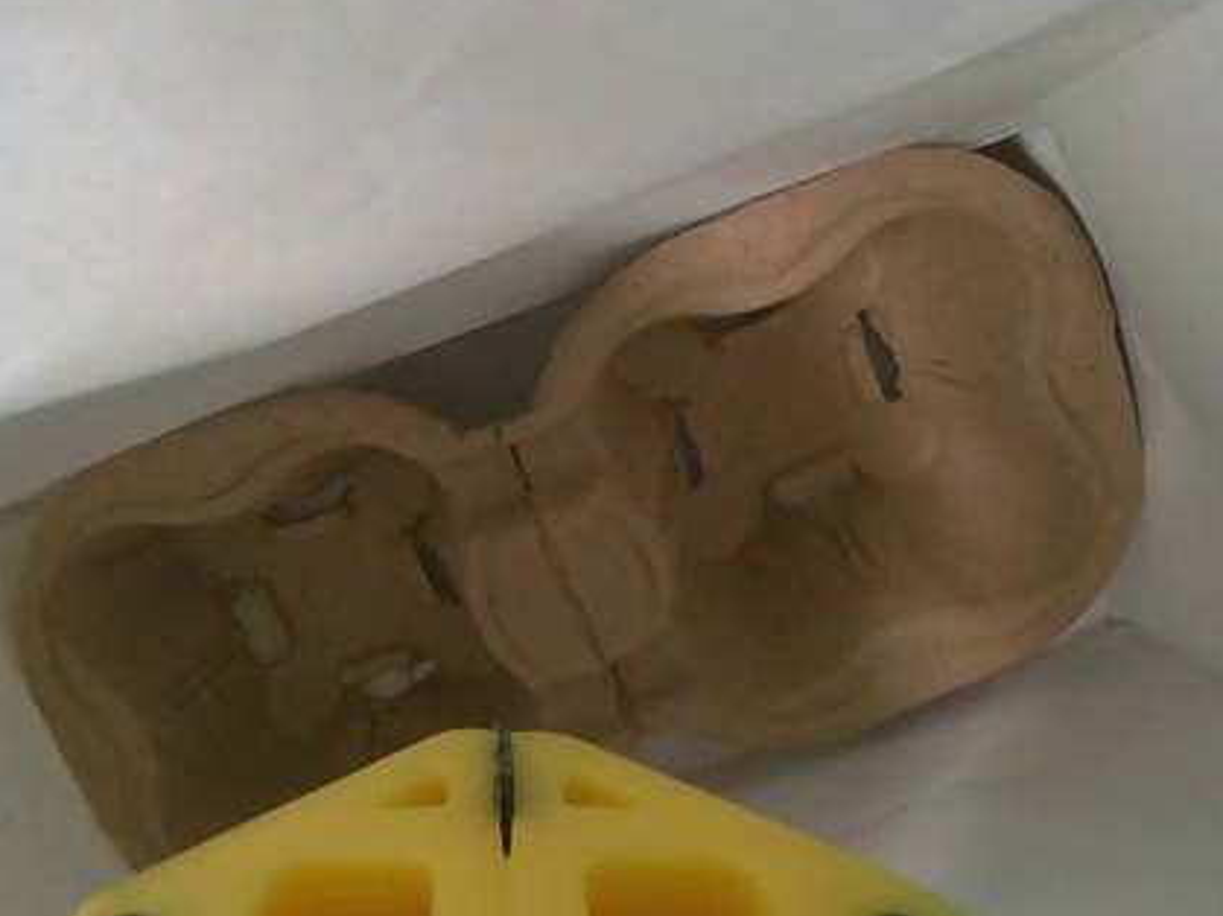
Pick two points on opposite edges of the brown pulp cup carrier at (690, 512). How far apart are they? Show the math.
Actual size ≈ 21.9 cm
Opposite edges: (68, 758), (1117, 345)
Size in pixels = √((1117 - 68)² + (758 - 345)²) = 1127 px
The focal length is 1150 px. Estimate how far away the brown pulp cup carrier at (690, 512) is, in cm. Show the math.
Depth = focal length × actual size / size in pixels = 1150 × 21.9 / 1127 = 22.3 cm
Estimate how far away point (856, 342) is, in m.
0.235
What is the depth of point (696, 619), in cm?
23.3
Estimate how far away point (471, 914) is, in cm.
6.3
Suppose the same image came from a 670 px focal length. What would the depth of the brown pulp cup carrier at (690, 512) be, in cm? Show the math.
Depth = focal length × actual size / size in pixels = 670 × 21.9 / 1127 = 13.0 cm
